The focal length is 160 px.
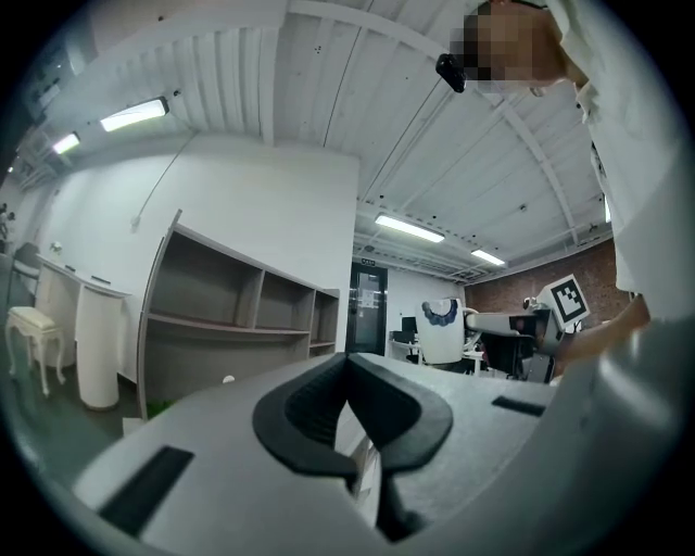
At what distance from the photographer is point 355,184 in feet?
4.973

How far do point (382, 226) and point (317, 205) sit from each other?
186.5 cm

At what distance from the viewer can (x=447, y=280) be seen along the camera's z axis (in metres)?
5.149

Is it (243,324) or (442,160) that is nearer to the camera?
(243,324)

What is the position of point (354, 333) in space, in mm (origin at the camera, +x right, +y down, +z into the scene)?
(175, 1360, 3848)

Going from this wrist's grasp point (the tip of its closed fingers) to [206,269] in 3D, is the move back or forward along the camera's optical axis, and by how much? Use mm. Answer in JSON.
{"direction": "forward", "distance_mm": 356}

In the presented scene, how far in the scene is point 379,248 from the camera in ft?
12.296

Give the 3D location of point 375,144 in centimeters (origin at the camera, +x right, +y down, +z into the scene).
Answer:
(30.6, -146.4, 149.8)

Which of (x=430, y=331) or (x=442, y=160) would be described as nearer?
(x=430, y=331)

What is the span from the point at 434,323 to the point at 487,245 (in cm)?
434.2

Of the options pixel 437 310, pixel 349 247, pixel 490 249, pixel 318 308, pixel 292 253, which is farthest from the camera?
pixel 490 249

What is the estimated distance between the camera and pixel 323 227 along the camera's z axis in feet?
4.194

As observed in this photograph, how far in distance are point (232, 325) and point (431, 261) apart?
459.5 cm

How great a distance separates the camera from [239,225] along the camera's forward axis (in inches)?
42.42

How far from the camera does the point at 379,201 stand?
2.392m

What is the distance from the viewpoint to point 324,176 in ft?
4.678

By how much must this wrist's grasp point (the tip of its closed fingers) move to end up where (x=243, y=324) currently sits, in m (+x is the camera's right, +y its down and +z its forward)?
(-0.368, 0.108, 0.395)

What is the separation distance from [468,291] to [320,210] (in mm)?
5864

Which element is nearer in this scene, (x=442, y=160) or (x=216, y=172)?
(x=216, y=172)

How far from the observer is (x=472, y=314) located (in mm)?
208

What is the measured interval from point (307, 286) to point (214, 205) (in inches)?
43.56

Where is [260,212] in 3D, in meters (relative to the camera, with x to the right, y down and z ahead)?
(-0.685, -0.517, 1.151)

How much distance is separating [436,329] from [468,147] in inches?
87.20

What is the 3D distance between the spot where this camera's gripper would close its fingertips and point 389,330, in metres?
4.291

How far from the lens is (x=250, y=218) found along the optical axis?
43.90 inches

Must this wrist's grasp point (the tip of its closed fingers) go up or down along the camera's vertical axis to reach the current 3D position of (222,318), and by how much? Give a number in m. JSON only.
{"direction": "down", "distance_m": 0.096}

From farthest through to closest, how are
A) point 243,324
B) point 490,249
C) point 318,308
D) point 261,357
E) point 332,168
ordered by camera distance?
point 490,249, point 332,168, point 318,308, point 261,357, point 243,324
